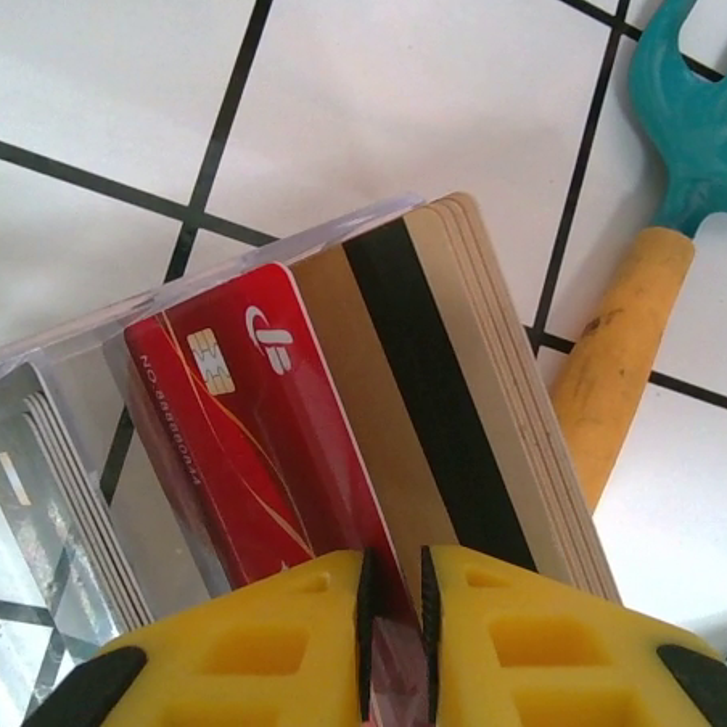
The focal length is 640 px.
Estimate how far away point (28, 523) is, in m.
0.14
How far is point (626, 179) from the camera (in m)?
0.19
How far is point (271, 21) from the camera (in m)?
0.16
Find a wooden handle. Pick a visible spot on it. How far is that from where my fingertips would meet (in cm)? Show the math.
Where the fingertips would meet: pixel (397, 582), depth: about 9.3 cm
Wooden handle: pixel (600, 385), depth: about 16.8 cm
Ahead = object depth - fingertip depth = 16.8 - 9.3 = 7.5 cm
Right of the fingertips: about 5.5 cm
Down from the fingertips: about -2.5 cm
Total distance = sqrt(ahead^2 + right^2 + down^2) = sqrt(7.5^2 + 5.5^2 + (-2.5)^2) = 9.6 cm
